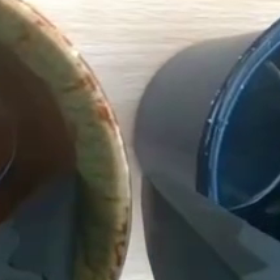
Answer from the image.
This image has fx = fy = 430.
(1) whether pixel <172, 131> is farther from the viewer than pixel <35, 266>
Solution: Yes.
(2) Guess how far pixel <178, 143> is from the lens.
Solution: 5.9 inches.
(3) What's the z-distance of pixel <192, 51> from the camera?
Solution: 7.3 inches.
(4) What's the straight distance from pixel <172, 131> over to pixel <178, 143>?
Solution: 0.3 inches.
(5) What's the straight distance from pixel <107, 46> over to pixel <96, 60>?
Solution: 0.3 inches.
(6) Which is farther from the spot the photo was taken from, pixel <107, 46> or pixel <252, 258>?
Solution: Pixel <107, 46>.
